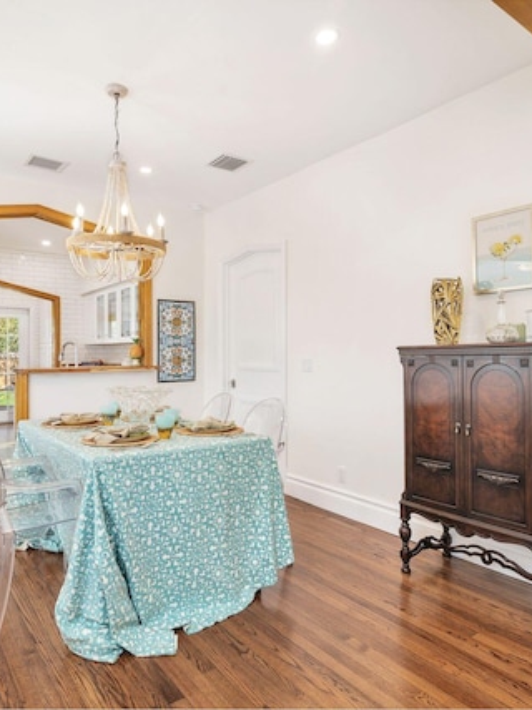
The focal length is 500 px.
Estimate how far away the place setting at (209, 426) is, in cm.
266.4
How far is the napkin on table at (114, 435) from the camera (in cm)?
247.1
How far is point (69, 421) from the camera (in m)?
3.043
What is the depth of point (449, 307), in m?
2.891
